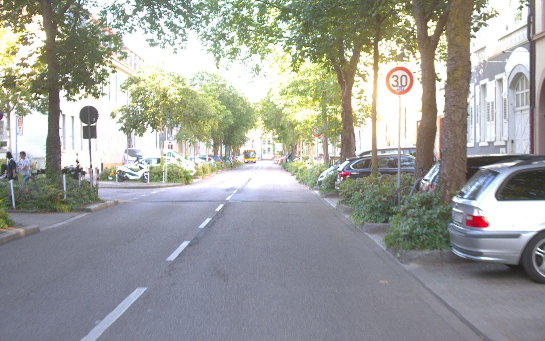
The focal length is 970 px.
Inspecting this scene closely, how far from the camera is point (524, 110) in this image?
112 feet

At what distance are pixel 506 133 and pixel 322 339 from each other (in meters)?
29.2

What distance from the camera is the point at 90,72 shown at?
28.1 metres

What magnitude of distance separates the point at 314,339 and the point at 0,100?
4111cm

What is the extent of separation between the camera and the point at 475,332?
9.04 metres

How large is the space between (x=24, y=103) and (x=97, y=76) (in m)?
20.8

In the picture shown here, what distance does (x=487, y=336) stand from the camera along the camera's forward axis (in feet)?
28.8

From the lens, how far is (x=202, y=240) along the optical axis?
17638mm

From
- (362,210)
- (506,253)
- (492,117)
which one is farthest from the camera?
(492,117)

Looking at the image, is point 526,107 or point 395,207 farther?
point 526,107

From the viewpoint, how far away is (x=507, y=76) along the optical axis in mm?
35863

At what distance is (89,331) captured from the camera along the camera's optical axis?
336 inches

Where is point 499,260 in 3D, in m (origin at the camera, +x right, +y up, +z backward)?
(2.62, -1.06, -11.14)

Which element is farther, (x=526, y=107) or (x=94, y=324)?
(x=526, y=107)

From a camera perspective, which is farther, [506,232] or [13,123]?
[13,123]

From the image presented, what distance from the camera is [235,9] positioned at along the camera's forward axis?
3533 centimetres

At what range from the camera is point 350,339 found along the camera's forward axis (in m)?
8.44

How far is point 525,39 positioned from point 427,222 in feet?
68.5

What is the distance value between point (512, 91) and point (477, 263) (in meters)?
24.5

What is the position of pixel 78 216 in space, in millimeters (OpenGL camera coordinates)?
(-4811, -1234, -24306)

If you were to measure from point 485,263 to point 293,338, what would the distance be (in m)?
3.60

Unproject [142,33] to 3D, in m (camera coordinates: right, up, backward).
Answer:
(-4.00, 4.13, -30.42)

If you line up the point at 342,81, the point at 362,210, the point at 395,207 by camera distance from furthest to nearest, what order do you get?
the point at 342,81 > the point at 362,210 > the point at 395,207
